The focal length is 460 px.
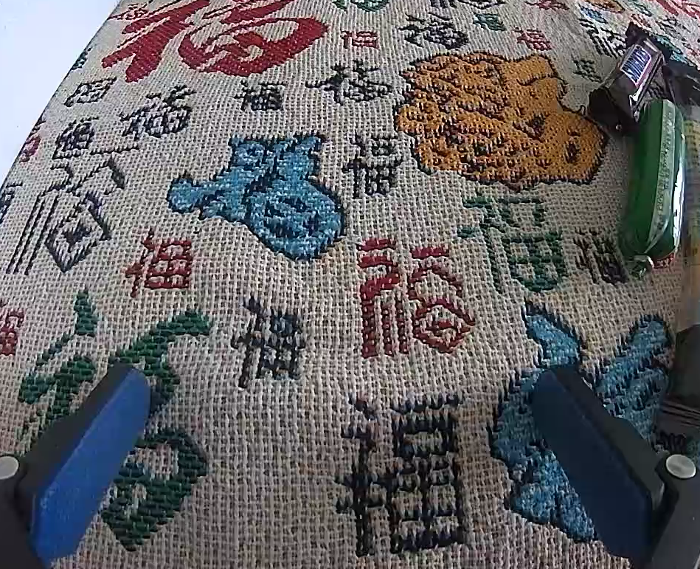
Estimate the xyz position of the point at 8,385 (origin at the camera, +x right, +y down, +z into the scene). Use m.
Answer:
(-0.104, 0.034, 0.108)

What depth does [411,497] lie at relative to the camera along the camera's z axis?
10.1 centimetres

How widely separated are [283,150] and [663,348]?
0.146 meters

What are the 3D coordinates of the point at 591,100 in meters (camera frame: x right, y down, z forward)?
(0.106, -0.077, 0.165)

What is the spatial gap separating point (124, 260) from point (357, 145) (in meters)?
0.090

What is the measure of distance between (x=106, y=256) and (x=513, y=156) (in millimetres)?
148

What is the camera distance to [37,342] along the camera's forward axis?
0.382ft

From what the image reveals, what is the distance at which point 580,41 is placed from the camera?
0.208 meters

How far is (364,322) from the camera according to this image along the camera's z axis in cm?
12.4

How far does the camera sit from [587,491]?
0.078 meters

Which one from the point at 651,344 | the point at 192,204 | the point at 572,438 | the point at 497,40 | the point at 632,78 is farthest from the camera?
the point at 497,40

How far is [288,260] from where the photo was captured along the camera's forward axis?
0.133 m

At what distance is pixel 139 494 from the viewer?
0.321 ft

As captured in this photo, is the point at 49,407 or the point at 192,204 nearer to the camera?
the point at 49,407

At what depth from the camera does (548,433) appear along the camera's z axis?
101 millimetres

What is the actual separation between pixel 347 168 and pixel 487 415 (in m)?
0.092

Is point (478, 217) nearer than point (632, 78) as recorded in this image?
Yes
